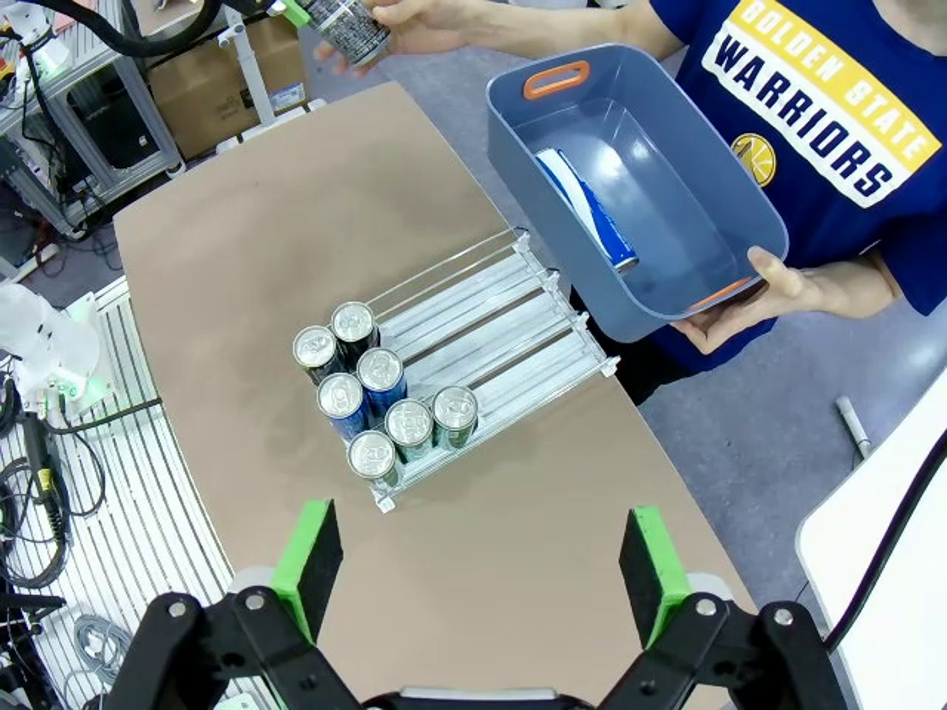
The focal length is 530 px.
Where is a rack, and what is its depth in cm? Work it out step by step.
Pixel: (484, 321)
Endpoints: (405, 281), (498, 432)
Span in pixels = sqrt((498 - 405)^2 + (432 - 281)^2) = 177 px
Physical span ≈ 26.1 cm
Distance = focal length * physical span / span in pixels = 530 * 26.1 / 177 = 78.2 cm
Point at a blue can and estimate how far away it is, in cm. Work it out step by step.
Pixel: (341, 395)
Endpoints: (327, 416), (362, 392)
Span in pixels = sqrt((362 - 327)^2 + (416 - 392)^2) = 42 px
Physical span ≈ 4.7 cm
Distance = focal length * physical span / span in pixels = 530 * 4.7 / 42 = 59.3 cm
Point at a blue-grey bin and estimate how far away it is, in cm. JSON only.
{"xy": [602, 104], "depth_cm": 54.7}
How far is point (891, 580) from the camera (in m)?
0.677
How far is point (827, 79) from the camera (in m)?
0.393
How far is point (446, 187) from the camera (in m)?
0.837
